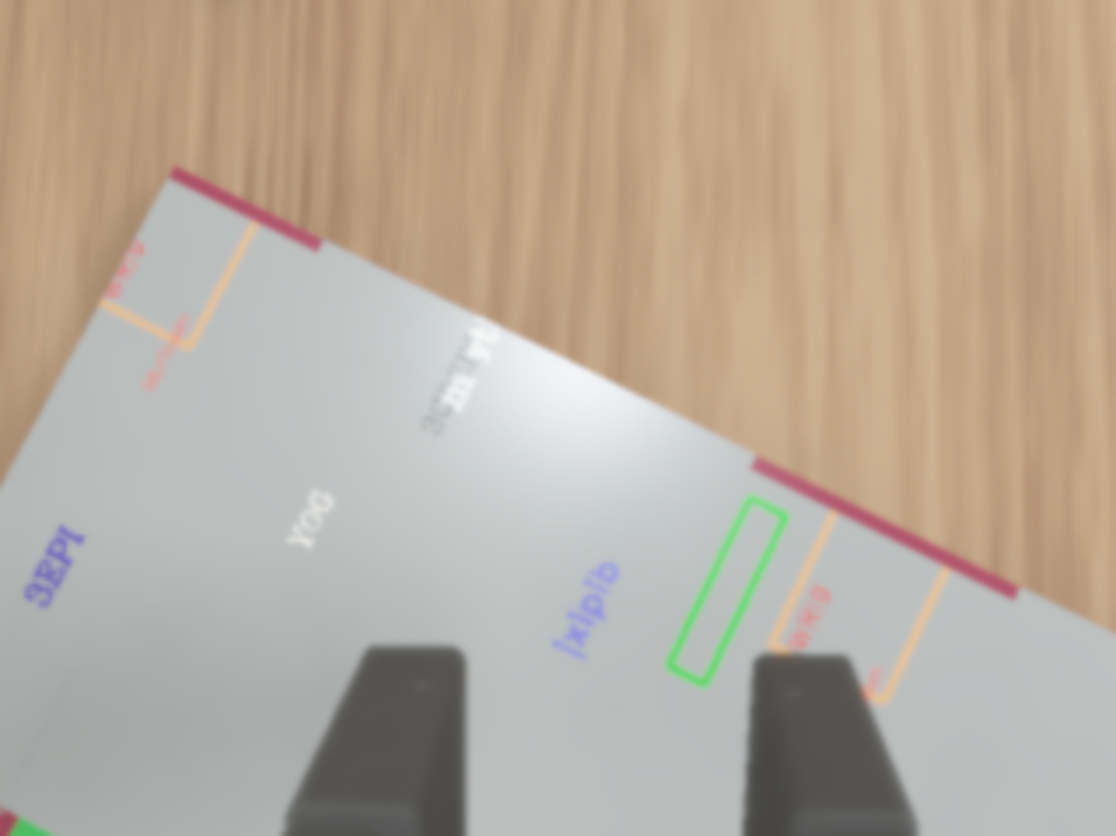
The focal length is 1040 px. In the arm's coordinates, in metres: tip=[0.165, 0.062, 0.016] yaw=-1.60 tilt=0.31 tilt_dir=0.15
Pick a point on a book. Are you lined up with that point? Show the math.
Book: at (606, 697)
Where the gripper would land: (634, 636)
Gap right in the image ~ -0.005 m
Gap up in the image ~ -0.009 m
Image right, in the arm's axes = (cos(yaw), sin(yaw)) = (cos(-1.60), sin(-1.60)) = (-0.029, -1.000)
Image up, in the arm's axes = (-sin(yaw), cos(yaw)) = (1.000, -0.029)
Move = gap right * image right + gap up * image up = -0.005 * (-0.029, -1.000) + (-0.009) * (1.000, -0.029) = (-0.009, 0.005) m
New position = tip + move = (0.165, 0.062) + (-0.009, 0.005) = (0.156, 0.067) m
Length of the move = sqrt((-0.009)**2 + 0.005**2) = 0.010 m
Lined up (within 0.02 m)? 0.010 < 0.02, so yes
